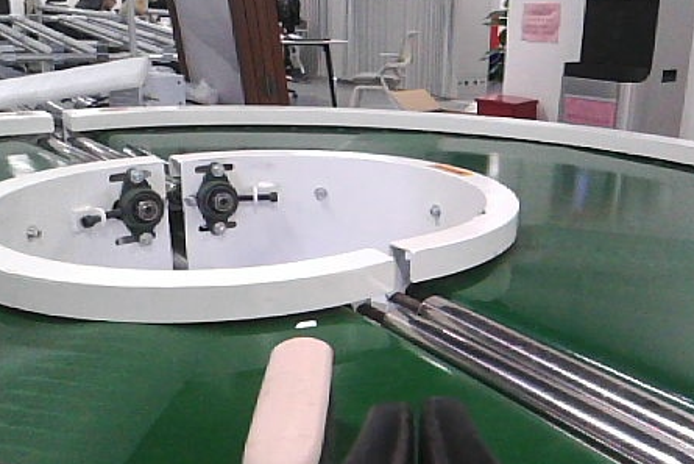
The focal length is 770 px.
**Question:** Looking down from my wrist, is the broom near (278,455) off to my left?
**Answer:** yes

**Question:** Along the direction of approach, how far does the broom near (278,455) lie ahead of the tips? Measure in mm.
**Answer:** Close to 197 mm.

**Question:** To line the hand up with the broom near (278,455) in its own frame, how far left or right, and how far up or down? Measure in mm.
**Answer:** The gripper should go 59 mm left and 139 mm down.

